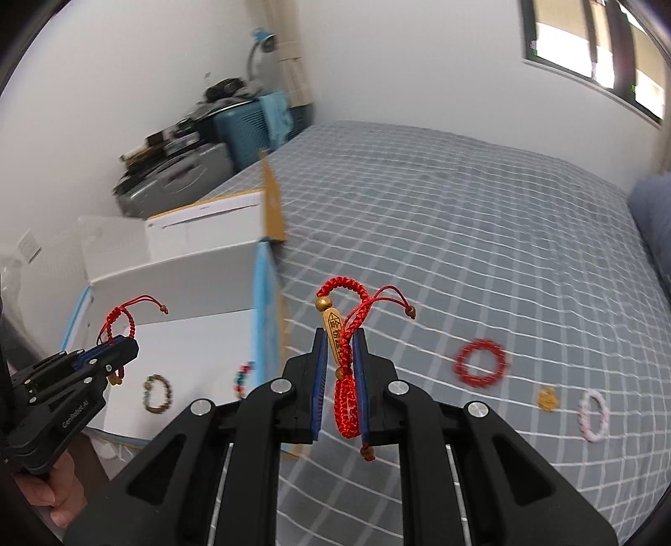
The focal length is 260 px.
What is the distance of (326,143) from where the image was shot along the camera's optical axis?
3.116 ft

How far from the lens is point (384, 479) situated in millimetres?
198

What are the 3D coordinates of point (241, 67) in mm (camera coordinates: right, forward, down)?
(-505, 914, -1034)

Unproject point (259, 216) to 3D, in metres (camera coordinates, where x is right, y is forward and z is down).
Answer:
(-0.174, 0.513, -0.119)

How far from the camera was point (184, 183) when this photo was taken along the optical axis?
0.730 m

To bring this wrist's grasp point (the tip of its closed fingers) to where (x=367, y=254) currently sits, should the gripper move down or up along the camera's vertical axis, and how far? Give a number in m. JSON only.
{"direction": "up", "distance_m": 0.071}

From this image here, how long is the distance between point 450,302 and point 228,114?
3.227 ft

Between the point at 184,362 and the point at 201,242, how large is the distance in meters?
0.286

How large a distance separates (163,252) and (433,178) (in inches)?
29.44

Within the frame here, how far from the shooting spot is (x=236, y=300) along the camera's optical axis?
1.176 ft

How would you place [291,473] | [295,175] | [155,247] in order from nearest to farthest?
1. [291,473]
2. [155,247]
3. [295,175]

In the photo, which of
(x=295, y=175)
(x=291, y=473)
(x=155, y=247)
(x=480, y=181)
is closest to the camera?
(x=291, y=473)

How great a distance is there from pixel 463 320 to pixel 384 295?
124 millimetres

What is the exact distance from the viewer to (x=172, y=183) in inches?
27.16

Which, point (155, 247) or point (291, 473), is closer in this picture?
point (291, 473)

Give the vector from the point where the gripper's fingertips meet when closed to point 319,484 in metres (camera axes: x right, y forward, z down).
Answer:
(-0.024, 0.071, 0.180)

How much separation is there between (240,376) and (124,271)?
0.234 meters

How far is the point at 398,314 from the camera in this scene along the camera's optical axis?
14.01 inches

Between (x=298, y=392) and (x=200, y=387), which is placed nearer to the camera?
(x=298, y=392)

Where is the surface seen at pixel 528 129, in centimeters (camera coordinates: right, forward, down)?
(72.1, 69.0, -56.0)

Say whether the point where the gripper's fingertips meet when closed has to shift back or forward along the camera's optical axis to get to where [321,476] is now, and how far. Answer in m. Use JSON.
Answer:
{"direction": "forward", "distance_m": 0.077}

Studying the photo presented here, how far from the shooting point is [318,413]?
2.76 inches

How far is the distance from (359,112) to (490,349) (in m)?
1.118

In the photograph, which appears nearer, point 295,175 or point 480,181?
point 480,181

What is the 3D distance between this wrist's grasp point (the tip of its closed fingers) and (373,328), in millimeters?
217

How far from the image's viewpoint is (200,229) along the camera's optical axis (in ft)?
1.637

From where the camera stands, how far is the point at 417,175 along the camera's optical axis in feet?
2.336
